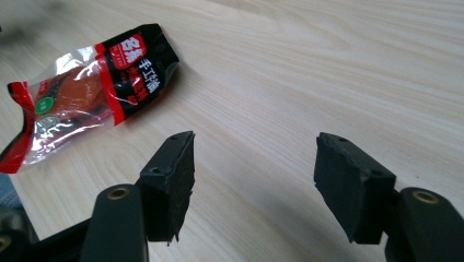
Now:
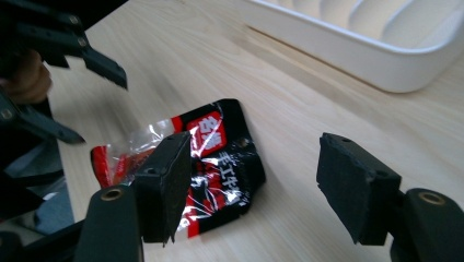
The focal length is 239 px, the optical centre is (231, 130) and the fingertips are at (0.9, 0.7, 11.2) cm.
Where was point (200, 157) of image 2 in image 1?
[124, 69]
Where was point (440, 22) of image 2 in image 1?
out of view
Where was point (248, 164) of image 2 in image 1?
[165, 60]
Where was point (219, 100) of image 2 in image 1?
[140, 26]
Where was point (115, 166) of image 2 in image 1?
[37, 91]
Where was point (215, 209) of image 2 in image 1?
[138, 100]
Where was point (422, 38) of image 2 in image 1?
out of view
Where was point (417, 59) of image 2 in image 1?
out of view
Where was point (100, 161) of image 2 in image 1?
[21, 94]
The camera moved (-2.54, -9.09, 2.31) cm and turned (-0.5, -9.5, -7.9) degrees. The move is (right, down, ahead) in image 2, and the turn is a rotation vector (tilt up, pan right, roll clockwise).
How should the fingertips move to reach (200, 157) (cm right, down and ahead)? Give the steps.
Same point in image 1: (124, 69)
Lens distortion: small
With the camera's turn undone = (124, 69) rotated by (0.5, 9.5, 7.9) degrees = (177, 59)
Disparity in y = 59 − 157 = -98 px
Pixels from centre = 59 − 130 = -71 px
Depth = (focal length × move down − pixels from centre × move ahead) / disparity = (239 × (-9.09) − (-71) × 2.31) / (-98) = (-2172.51 − (-164.01)) / (-98) = -2008.5 / (-98) = 20.5 cm
Right of the camera = (x − centre x) × depth / focal length = (200 − 231) × 20.5 / 239 = -2.7 cm
Down from the camera = (y − centre y) × depth / focal length = (157 − 130) × 20.5 / 239 = 2.3 cm
Offset = (right, down, depth) − fingertips = (-2.7, 2.3, 20.5) − (0.9, 0.7, 11.2) = (-3.6, 1.6, 9.3) cm
Between the fingers? no
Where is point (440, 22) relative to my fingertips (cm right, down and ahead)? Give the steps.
Same point in image 1: out of view, so can't triangulate
Depth ≈ 13.7 cm
Right of the camera ≈ 12.1 cm
Down from the camera ≈ -6.3 cm
Offset = (right, down, depth) − fingertips = (12.1, -6.3, 13.7) − (0.9, 0.7, 11.2) = (11.2, -7.0, 2.5) cm
Between the fingers? no
